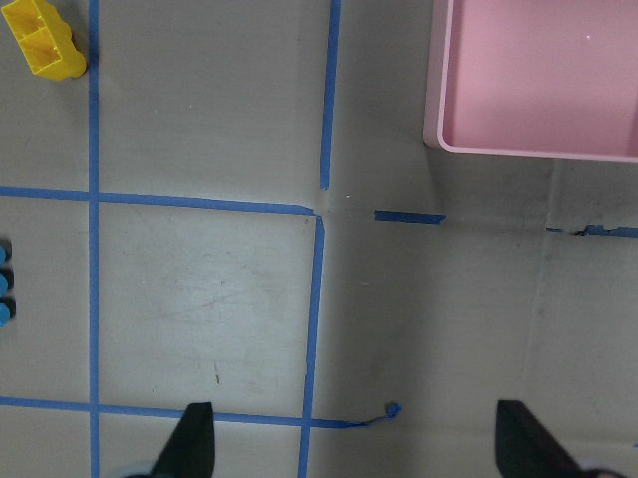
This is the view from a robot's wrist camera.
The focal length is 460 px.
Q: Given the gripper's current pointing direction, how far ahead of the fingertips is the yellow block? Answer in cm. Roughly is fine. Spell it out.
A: Twenty-nine centimetres
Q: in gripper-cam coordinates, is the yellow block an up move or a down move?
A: Up
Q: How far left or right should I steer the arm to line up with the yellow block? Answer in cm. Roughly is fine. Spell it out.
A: Left: twenty-seven centimetres
